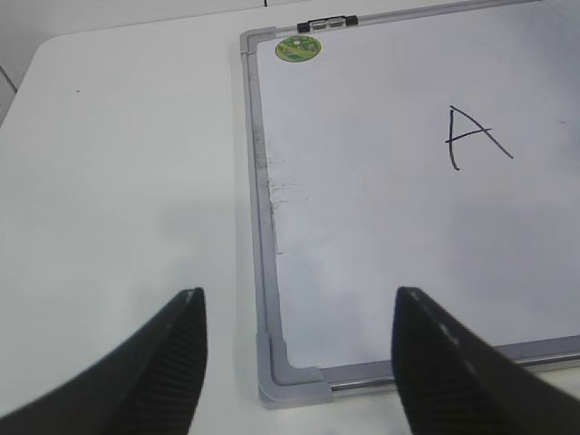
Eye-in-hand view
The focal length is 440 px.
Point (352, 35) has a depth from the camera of 55.3 centimeters.
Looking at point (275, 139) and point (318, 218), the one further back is point (275, 139).
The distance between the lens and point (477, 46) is 51.5 centimeters.
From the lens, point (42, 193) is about 44.3 centimeters away.
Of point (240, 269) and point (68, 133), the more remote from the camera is point (68, 133).
